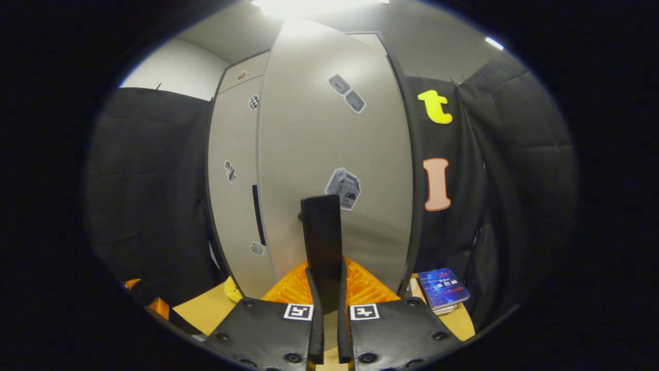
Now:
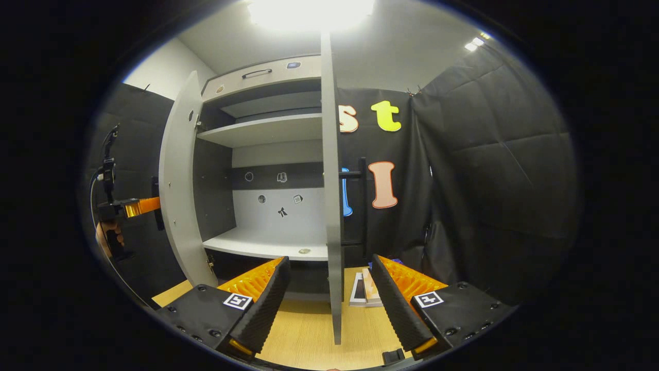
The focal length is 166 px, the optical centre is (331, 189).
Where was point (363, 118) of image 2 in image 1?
[412, 108]
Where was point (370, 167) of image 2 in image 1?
[424, 163]
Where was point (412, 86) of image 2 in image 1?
[455, 76]
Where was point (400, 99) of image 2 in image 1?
[446, 88]
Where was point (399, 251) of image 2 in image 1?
[445, 256]
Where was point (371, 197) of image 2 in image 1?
[424, 197]
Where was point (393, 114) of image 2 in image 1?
[442, 105]
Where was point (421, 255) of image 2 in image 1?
[467, 260]
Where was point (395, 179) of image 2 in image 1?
[449, 178]
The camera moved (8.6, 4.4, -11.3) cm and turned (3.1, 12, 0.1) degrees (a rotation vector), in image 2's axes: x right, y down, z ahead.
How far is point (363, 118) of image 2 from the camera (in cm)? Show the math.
In image 1: (412, 108)
Lens distortion: too large to triangulate
Estimated depth ≈ 104.4 cm
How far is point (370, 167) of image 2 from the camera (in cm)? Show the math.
In image 1: (424, 163)
Lens distortion: too large to triangulate
Estimated depth ≈ 102.8 cm
